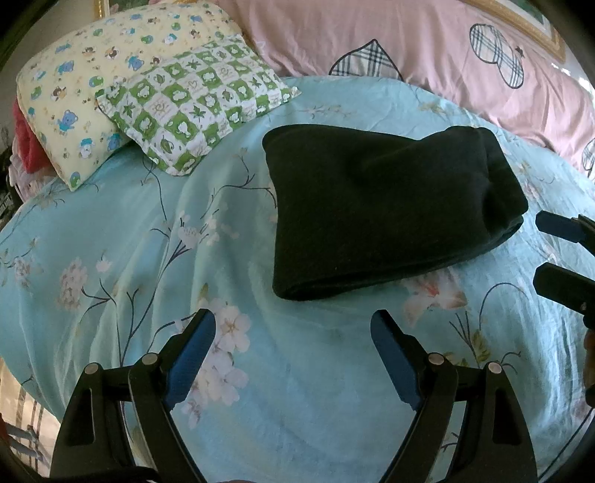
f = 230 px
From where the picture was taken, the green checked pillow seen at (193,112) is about 28.3 cm away.
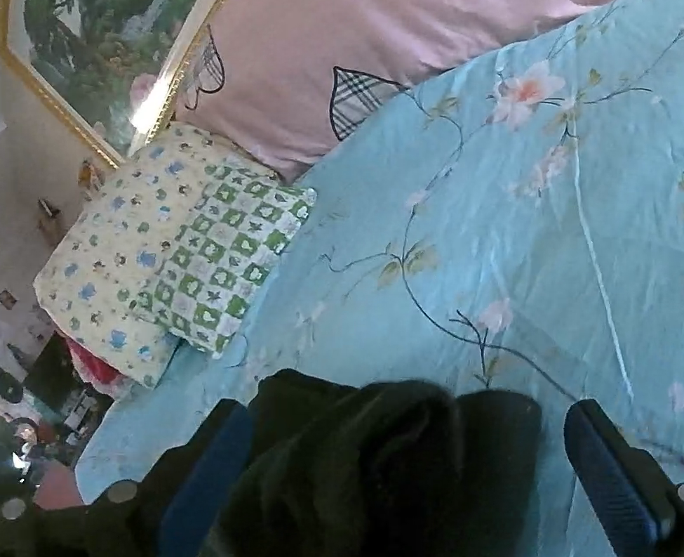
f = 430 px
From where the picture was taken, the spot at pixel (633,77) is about 26.9 cm away.
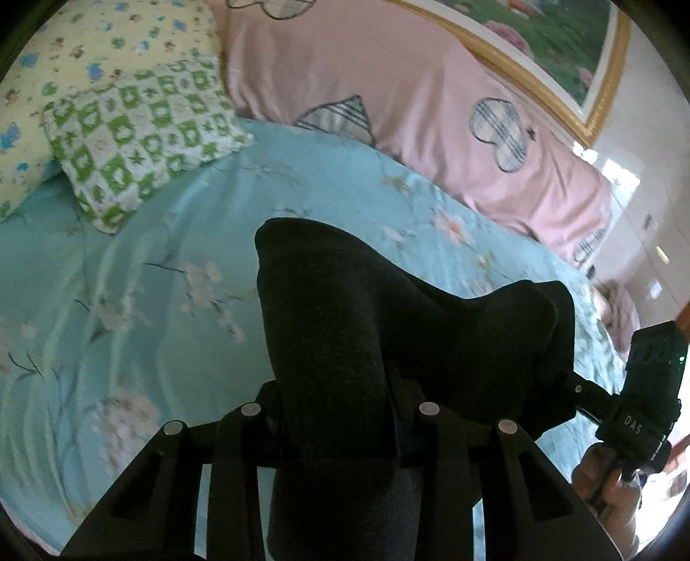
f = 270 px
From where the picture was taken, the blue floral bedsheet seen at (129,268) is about 21.4 cm away.
